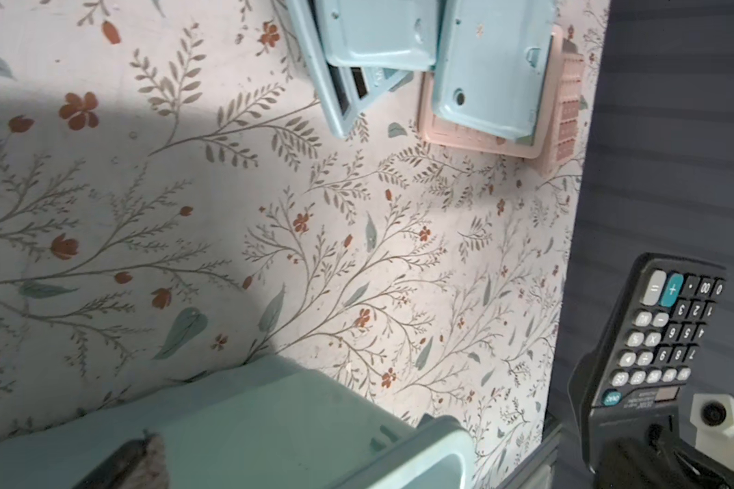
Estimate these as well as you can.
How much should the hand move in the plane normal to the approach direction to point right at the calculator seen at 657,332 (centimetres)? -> 19.7 centimeters right / 13.3 centimeters down
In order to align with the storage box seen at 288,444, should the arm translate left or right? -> left
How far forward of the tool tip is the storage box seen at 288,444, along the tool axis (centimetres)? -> roughly 7.5 centimeters
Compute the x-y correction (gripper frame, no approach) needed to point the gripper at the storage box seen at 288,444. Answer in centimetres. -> 3.8 centimeters left / 9.6 centimeters down
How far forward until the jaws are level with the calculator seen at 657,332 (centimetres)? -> roughly 18.5 centimeters
